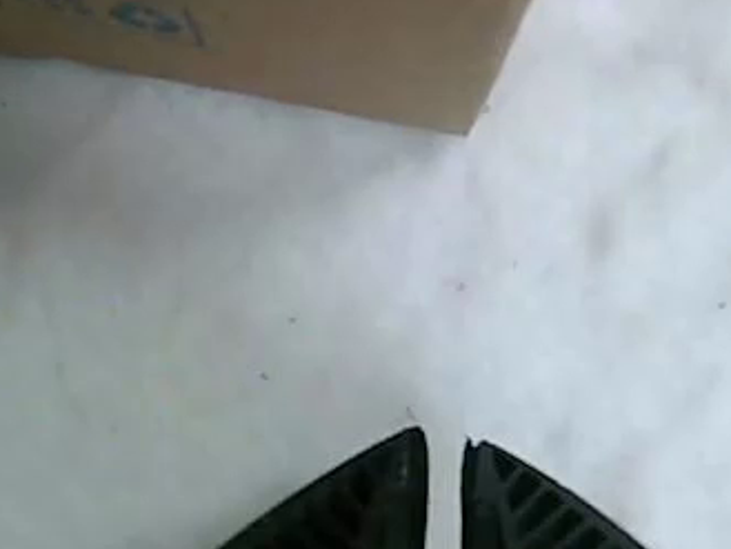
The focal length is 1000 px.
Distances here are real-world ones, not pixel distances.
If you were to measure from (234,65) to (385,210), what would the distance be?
0.094ft

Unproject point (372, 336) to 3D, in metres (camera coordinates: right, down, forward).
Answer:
(0.001, 0.009, 0.145)

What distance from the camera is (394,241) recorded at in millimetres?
146

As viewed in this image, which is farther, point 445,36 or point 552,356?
point 552,356

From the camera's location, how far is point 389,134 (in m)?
0.148

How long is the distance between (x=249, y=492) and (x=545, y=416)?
4.3 cm

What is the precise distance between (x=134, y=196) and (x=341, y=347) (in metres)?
0.036

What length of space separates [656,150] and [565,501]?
0.191 ft

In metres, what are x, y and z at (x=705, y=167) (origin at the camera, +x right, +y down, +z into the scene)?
(0.051, -0.016, 0.146)

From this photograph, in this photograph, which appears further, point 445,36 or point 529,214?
point 529,214

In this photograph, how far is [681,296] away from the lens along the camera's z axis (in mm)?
144

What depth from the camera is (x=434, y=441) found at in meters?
0.142

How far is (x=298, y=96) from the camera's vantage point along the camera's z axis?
0.143 m

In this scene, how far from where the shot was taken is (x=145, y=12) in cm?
12.2

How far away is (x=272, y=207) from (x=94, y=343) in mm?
31

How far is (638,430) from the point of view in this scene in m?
0.142

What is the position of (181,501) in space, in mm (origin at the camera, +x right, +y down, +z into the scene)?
(-26, 32, 142)

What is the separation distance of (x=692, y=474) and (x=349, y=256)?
0.059 metres

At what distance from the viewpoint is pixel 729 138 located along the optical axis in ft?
0.482

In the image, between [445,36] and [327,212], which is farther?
[327,212]

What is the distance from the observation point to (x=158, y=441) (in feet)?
0.471
